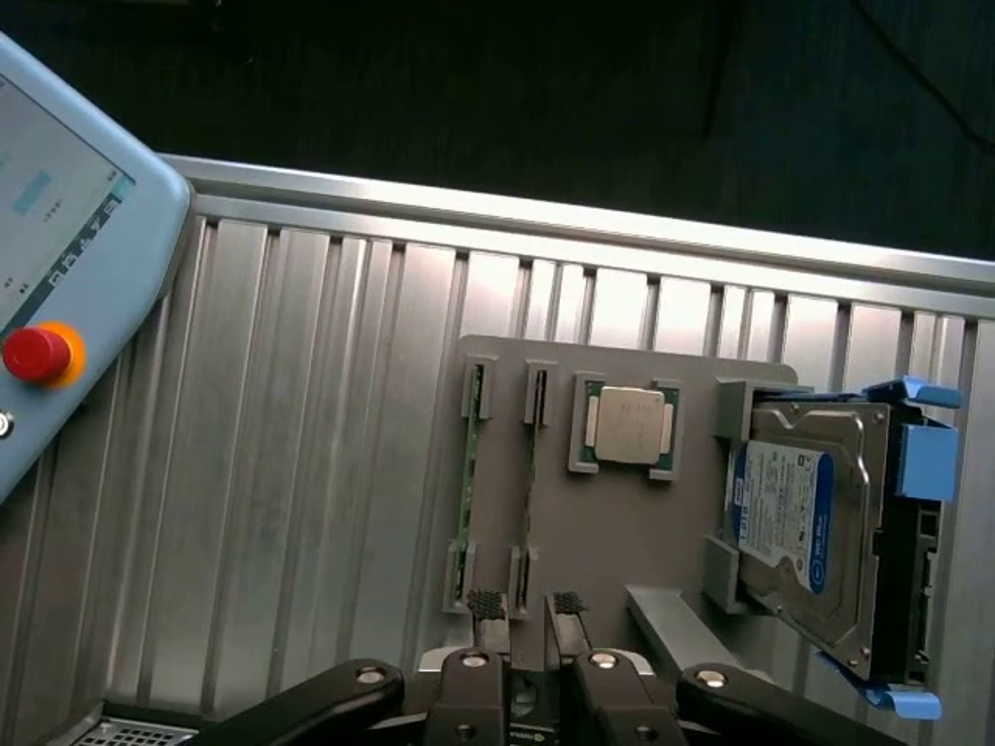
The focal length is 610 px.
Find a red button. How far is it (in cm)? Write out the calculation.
Location: (36, 353)
Endpoints: (36, 328), (36, 383)
Apparent size = 383 - 328 = 55 px
Actual size ≈ 2.9 cm
Depth = focal length × actual size / apparent size = 610 × 2.9 / 55 = 32.2 cm
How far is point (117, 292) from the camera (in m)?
0.342
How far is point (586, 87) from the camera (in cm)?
123.8
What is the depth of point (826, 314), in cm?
37.8
